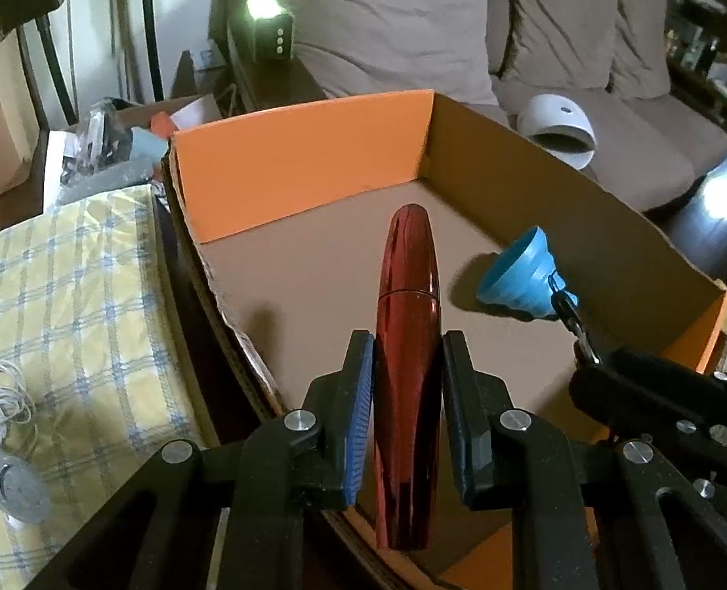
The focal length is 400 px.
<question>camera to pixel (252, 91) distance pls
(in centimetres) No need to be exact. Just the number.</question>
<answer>48</answer>
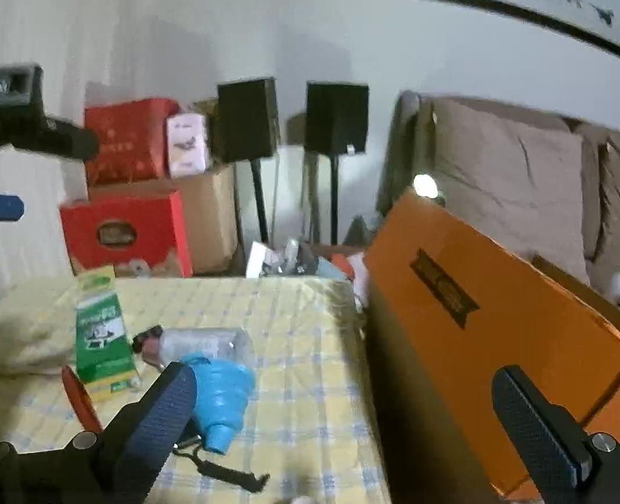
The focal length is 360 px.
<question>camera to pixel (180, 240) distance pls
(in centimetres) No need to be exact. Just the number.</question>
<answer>84</answer>
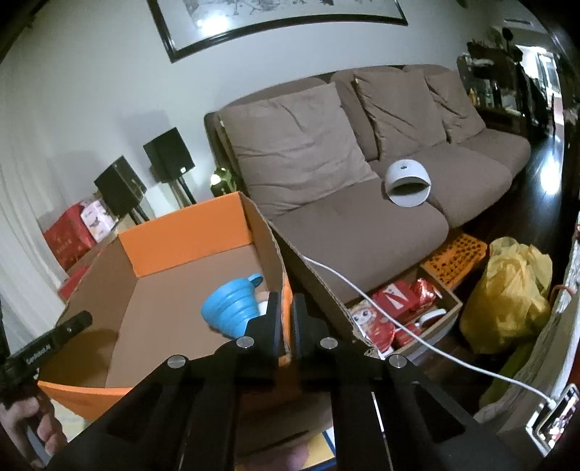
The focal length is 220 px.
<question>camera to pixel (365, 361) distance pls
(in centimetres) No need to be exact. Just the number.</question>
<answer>6</answer>
